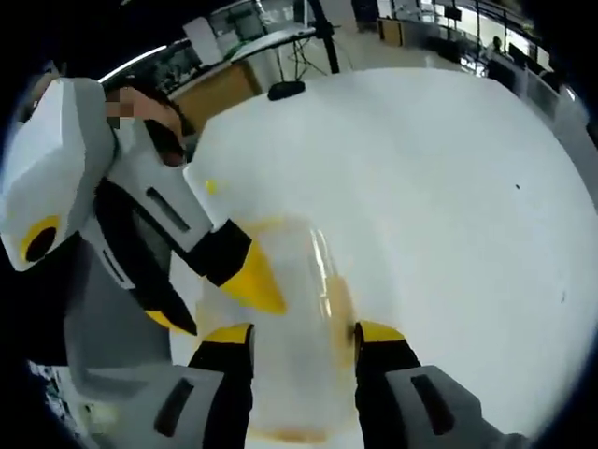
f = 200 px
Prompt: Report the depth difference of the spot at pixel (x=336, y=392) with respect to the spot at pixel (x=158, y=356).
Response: -5.3 centimeters

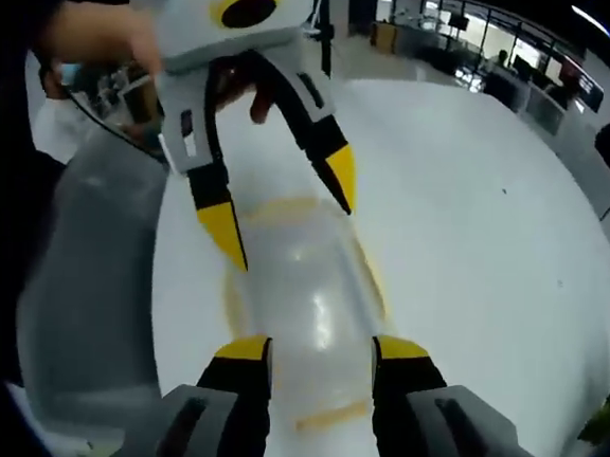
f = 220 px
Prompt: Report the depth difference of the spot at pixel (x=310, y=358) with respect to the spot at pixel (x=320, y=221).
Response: -8.5 centimeters

